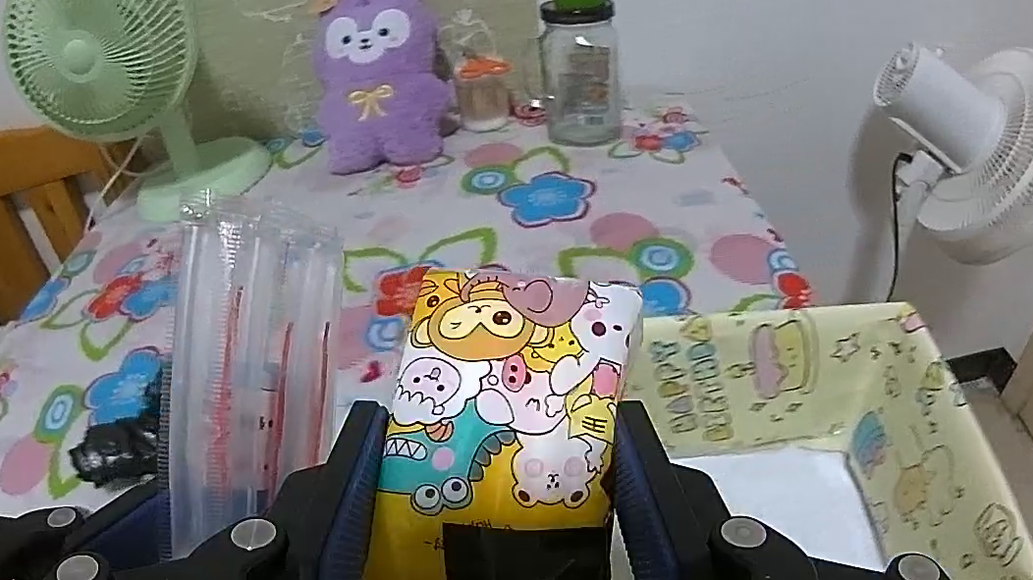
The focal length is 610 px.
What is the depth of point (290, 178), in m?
0.639
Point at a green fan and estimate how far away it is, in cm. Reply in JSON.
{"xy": [100, 28], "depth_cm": 43.4}
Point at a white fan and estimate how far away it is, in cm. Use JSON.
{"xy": [1001, 131], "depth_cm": 51.5}
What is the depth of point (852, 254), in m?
0.873
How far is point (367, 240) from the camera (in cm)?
51.1
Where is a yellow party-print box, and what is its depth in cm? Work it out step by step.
Location: (493, 485)
Edge pixels: (384, 441), (609, 465)
Size in the image = sqrt((609 - 384)^2 + (465 - 441)^2) = 226 px
Actual size ≈ 4.3 cm
Distance = focal length * actual size / size in the image = 610 * 4.3 / 226 = 11.6 cm
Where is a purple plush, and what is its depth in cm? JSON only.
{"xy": [384, 99], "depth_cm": 59.1}
